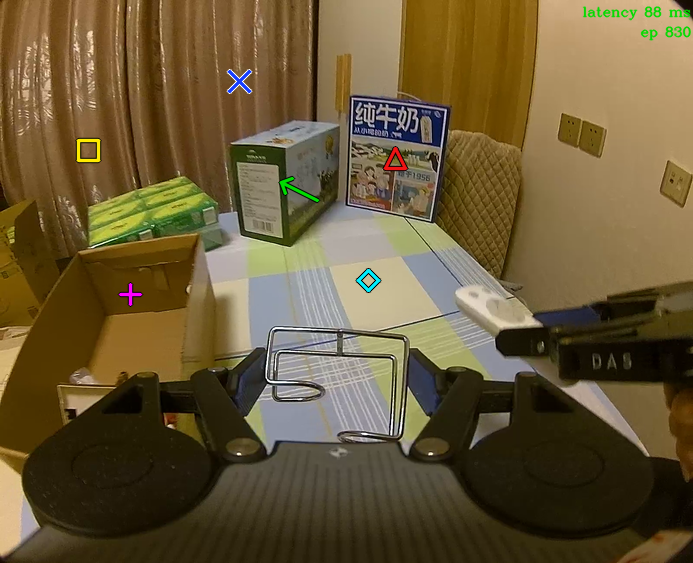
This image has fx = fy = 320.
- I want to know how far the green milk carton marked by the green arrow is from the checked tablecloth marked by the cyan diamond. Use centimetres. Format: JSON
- {"estimate_cm": 23.6}
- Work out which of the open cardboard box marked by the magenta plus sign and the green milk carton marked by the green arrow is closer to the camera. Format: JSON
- {"estimate": "open cardboard box"}
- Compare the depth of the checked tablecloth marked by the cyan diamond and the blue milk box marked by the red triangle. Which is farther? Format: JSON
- {"estimate": "blue milk box"}
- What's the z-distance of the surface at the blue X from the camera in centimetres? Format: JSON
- {"estimate_cm": 123.2}
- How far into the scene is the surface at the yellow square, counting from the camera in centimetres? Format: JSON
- {"estimate_cm": 112.5}
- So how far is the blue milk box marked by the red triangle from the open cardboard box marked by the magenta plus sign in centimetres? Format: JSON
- {"estimate_cm": 60.4}
